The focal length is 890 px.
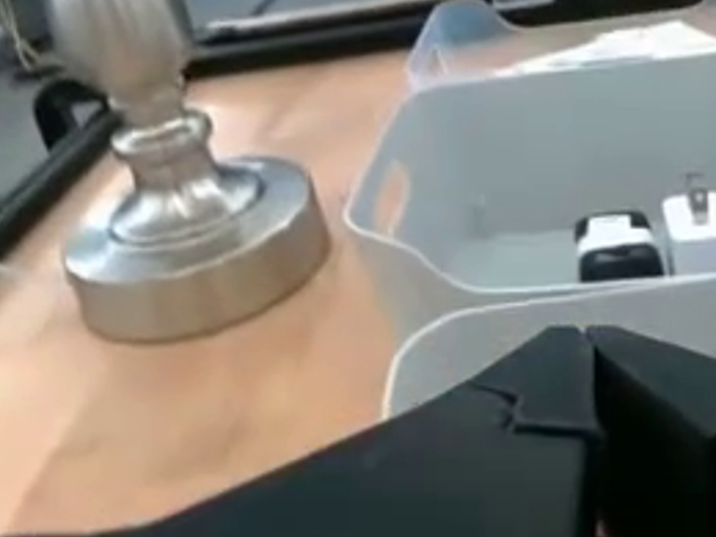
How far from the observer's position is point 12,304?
1.660 feet

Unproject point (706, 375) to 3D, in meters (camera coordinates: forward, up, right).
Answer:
(0.081, -0.010, 0.033)

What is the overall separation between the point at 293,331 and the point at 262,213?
67 millimetres

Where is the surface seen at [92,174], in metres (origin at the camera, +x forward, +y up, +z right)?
(0.644, 0.066, -0.180)

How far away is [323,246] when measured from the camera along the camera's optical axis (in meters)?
0.470

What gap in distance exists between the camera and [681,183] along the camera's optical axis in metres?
0.405

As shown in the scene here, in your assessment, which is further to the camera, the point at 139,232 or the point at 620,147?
the point at 139,232

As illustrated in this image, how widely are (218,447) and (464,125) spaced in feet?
0.591

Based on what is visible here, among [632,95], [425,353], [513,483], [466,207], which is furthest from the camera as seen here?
[466,207]

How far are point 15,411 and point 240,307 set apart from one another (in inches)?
4.14

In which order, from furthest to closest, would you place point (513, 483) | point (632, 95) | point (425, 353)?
point (632, 95) → point (425, 353) → point (513, 483)

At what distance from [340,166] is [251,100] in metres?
0.179

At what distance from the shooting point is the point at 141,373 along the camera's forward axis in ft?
1.388

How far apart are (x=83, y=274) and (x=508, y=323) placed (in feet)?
0.843

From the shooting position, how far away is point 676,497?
0.074m

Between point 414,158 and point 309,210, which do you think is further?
point 309,210

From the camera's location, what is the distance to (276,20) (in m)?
0.845

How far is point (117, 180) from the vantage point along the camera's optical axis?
624 mm

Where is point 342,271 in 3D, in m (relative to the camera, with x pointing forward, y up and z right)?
(0.457, -0.001, -0.006)

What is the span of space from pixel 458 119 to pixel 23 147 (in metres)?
3.428

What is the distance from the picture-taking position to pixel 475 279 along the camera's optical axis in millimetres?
414

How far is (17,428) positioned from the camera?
1.346 feet

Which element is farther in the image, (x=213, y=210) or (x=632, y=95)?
(x=213, y=210)
